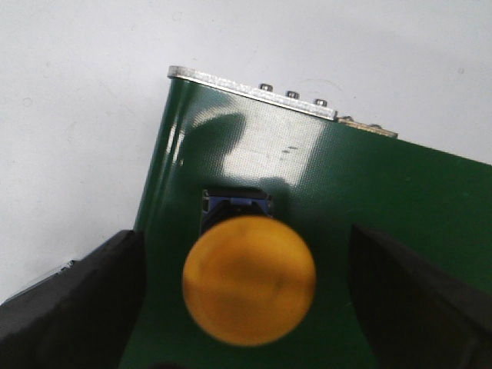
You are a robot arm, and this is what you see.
I'd like to know the width of the yellow button. Use cm.

That'd be about 3.9 cm.

Estimate how far from the lens the yellow button is. Use cm.

Estimated at 10.6 cm.

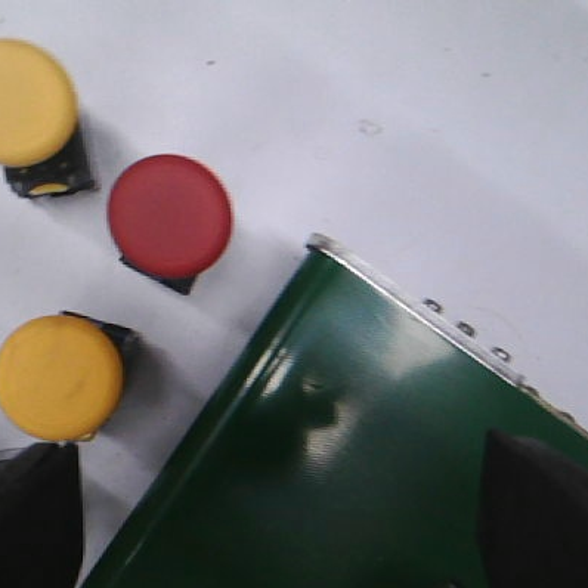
I'd like to know the width of the red button. Use cm.

That'd be about 3.9 cm.

Estimate how far from the lens the green belt is. Use cm.

Estimated at 23.2 cm.

